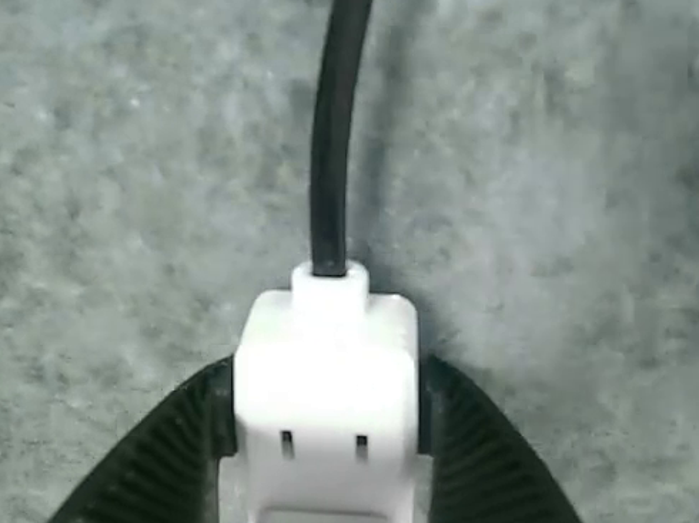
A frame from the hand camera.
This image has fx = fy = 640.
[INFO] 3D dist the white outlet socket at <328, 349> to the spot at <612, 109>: 5.3 cm
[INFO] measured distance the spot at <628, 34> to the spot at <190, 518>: 8.7 cm
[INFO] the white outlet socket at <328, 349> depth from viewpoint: 9.6 cm
